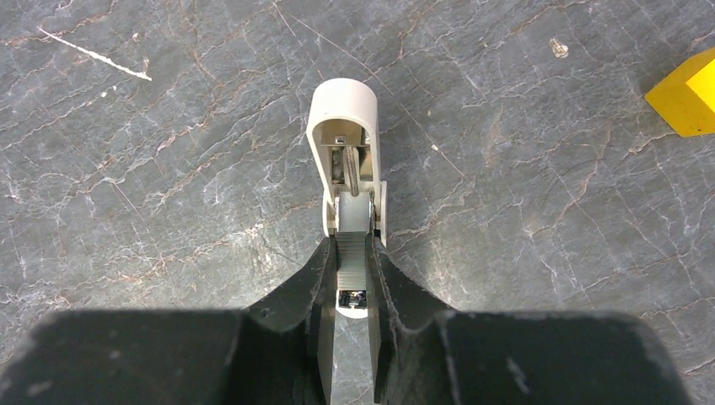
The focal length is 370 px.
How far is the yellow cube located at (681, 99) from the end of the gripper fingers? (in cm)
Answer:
14.6cm.
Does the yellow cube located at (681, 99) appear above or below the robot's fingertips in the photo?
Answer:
Above.
